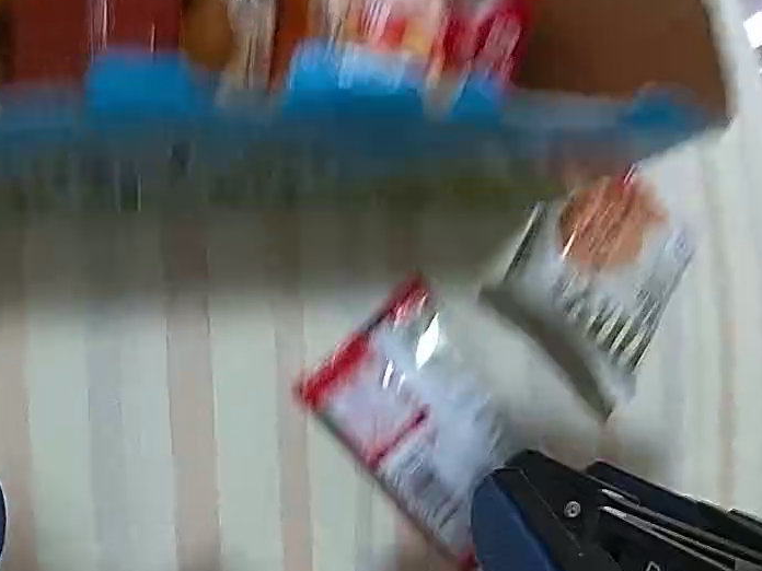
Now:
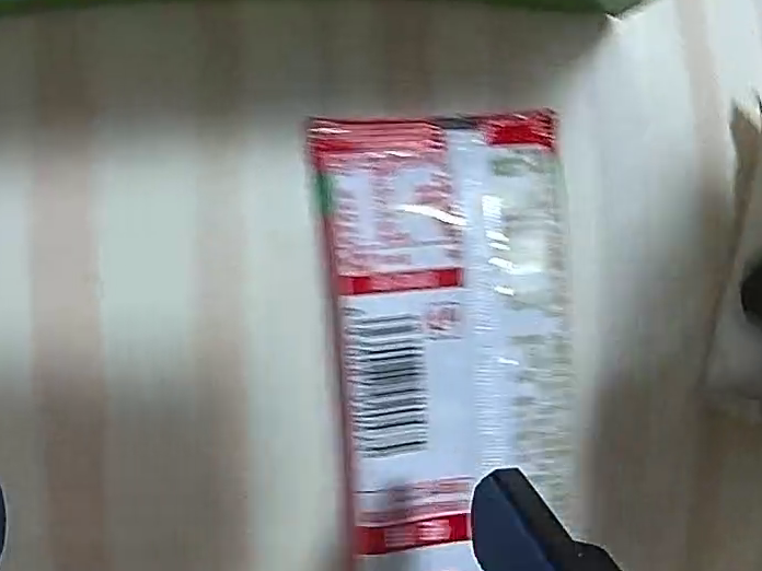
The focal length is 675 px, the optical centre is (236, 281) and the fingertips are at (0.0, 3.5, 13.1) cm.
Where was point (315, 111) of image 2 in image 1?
[349, 285]
